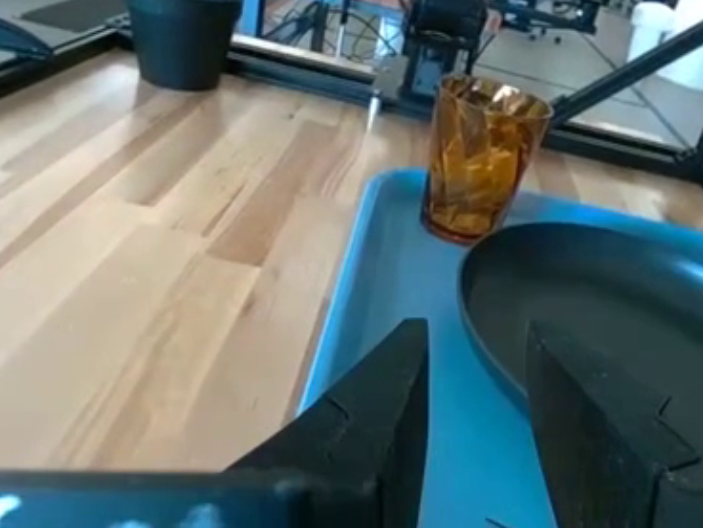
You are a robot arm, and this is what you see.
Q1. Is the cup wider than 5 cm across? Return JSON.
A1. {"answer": true}

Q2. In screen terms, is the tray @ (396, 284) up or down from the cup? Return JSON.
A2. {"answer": "down"}

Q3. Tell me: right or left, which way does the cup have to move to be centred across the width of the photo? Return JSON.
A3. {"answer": "left"}

